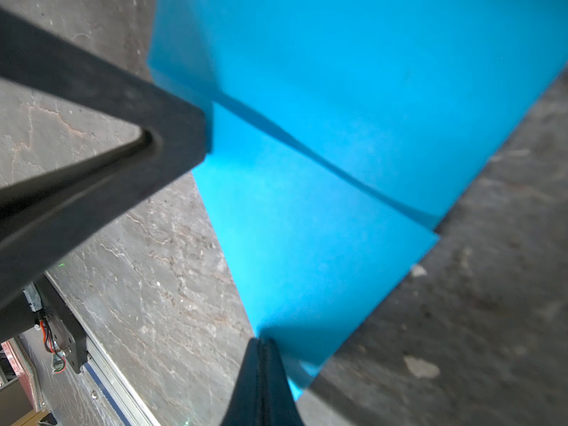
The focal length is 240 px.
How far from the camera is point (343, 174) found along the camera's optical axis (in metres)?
0.06

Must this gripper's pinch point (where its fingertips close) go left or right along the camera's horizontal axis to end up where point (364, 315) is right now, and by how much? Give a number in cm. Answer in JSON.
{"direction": "right", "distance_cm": 3.2}

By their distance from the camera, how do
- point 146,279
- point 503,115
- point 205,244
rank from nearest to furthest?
point 503,115 → point 205,244 → point 146,279

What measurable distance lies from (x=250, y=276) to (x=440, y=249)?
0.06 m

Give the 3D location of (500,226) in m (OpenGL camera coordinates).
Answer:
(0.044, -0.003, -0.053)

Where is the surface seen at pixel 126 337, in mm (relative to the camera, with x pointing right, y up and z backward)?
(-119, -88, -170)

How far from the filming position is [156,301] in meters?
0.13

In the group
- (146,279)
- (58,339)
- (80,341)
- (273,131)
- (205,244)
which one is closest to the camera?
(273,131)

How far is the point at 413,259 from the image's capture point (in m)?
0.06

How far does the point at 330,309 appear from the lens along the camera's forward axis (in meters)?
0.07

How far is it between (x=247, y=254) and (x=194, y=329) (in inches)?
2.52

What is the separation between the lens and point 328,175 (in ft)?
0.21

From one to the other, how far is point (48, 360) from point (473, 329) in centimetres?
55.9

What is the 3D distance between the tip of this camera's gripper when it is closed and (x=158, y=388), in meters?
0.13

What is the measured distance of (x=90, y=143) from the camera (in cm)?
12.5

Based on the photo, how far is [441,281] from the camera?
0.06 m

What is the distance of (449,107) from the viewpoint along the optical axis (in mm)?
51

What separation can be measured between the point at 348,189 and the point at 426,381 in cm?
5.4

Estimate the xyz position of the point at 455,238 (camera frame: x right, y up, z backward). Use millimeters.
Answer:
(38, -5, -57)

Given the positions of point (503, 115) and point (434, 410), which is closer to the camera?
point (503, 115)

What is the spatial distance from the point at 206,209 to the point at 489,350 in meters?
0.09

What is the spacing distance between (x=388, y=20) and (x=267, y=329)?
92mm

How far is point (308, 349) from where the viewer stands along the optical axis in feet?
0.27

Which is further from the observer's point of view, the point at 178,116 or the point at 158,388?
the point at 158,388

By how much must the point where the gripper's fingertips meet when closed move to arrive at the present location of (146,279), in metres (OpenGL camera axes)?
(-0.071, 0.014, -0.039)

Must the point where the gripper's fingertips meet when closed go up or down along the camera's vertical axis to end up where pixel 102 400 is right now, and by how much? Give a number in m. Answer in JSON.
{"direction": "down", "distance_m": 0.138}

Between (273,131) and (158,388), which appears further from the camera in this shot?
(158,388)
